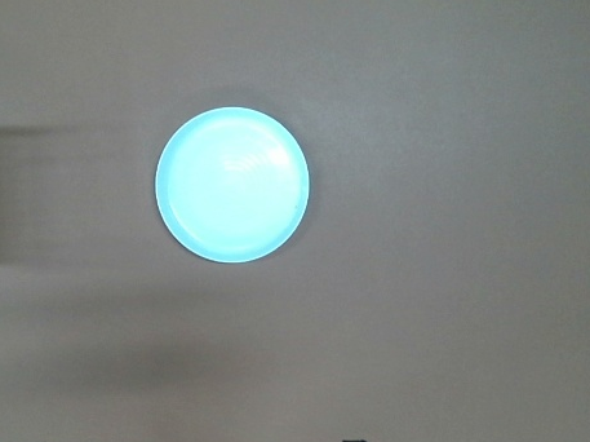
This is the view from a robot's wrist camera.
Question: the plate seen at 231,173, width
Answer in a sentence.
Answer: The plate seen at 231,173 is approximately 18.7cm in width.

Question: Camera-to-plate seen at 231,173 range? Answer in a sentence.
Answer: Looking through the camera, the plate seen at 231,173 is about 61.3cm away.

